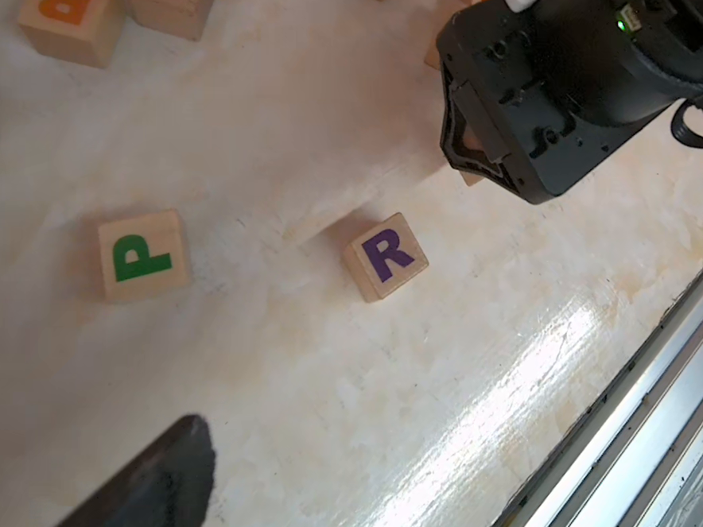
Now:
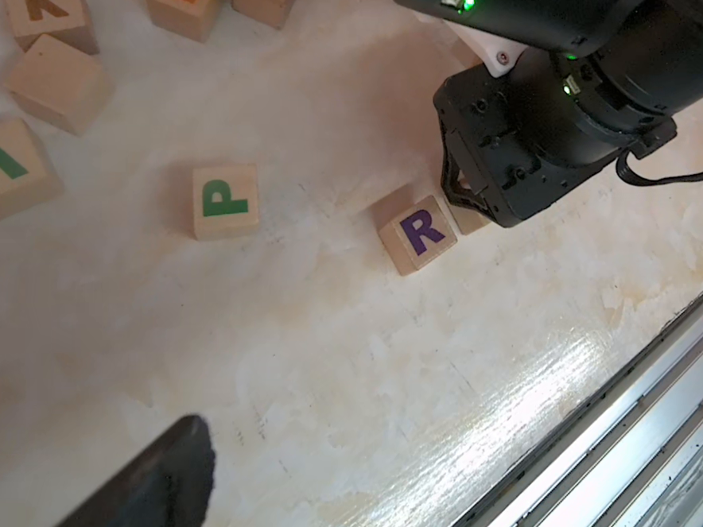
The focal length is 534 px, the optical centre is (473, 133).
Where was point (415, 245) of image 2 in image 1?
[380, 271]
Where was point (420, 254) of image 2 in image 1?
[385, 281]
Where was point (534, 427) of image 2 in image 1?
[532, 450]
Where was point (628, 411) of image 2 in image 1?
[633, 412]
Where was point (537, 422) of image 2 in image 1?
[535, 444]
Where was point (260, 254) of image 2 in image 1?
[198, 308]
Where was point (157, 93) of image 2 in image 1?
[52, 135]
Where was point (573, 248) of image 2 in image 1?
[558, 244]
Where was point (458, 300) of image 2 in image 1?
[435, 324]
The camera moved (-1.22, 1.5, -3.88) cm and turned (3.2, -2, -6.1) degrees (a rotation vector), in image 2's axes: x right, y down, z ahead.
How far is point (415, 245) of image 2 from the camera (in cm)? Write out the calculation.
In image 1: (380, 271)
Lens distortion: small, but non-square pixels can throw off triangulation
Estimated depth: about 28.7 cm
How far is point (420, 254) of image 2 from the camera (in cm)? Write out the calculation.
In image 1: (385, 281)
Lens distortion: small, but non-square pixels can throw off triangulation
Estimated depth: about 28.7 cm
